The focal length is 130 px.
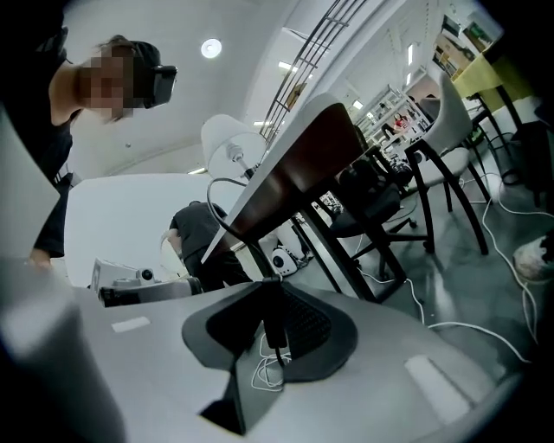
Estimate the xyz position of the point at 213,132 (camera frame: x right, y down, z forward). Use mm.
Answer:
(-184, -256, 329)

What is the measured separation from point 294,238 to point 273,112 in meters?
3.677

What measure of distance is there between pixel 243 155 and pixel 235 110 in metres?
5.350

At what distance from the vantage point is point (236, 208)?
0.199m

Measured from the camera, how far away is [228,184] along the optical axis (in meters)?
2.592

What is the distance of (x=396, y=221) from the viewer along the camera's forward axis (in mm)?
1043

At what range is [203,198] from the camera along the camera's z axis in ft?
7.231

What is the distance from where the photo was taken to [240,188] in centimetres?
271.4

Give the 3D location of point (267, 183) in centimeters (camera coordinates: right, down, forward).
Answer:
(-0.9, -4.4, 16.4)

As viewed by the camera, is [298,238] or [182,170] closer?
[298,238]

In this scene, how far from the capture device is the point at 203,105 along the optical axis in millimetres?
3237

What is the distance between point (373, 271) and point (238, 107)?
581.9cm

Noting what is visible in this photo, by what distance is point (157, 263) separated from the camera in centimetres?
145.1

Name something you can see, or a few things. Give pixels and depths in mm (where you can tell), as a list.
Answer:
- lamp (233,143): 378 mm
- cord (210,197)

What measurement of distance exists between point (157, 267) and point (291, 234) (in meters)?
2.076

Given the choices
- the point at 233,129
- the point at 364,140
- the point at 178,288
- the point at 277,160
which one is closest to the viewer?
the point at 178,288

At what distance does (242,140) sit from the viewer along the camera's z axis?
1.237ft

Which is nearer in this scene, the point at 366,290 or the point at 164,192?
the point at 366,290
